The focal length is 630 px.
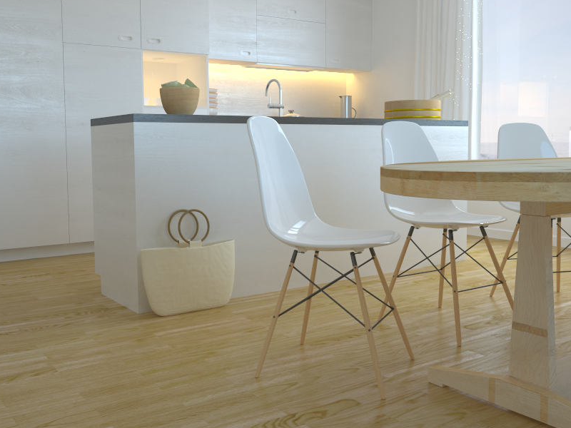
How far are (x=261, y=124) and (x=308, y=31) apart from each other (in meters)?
3.93

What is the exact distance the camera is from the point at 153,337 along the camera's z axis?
262cm

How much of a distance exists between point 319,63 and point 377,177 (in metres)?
2.53

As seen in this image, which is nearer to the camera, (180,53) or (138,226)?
(138,226)

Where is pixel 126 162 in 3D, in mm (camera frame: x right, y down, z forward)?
(-764, -246, 3002)

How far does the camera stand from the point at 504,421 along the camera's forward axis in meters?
1.85

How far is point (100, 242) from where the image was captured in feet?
11.1

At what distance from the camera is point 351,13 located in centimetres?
623

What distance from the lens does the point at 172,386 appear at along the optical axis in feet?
6.85

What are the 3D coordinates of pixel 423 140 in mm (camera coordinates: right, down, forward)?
(652, -347, 3016)

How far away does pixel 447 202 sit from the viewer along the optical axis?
3.01 metres

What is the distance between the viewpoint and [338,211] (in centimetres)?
369

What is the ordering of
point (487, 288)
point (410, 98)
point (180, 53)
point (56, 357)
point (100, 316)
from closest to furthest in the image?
point (56, 357), point (100, 316), point (487, 288), point (180, 53), point (410, 98)

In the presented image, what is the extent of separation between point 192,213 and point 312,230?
3.01 ft

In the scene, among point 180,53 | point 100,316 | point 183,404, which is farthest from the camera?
point 180,53

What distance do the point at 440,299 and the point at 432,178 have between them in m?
1.68

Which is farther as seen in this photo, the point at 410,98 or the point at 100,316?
the point at 410,98

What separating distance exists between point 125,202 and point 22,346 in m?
0.85

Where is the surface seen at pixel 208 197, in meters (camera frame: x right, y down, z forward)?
(-0.39, -0.08, 3.17)

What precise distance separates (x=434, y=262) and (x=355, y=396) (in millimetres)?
2337

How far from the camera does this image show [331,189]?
364cm

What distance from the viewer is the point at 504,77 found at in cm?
534
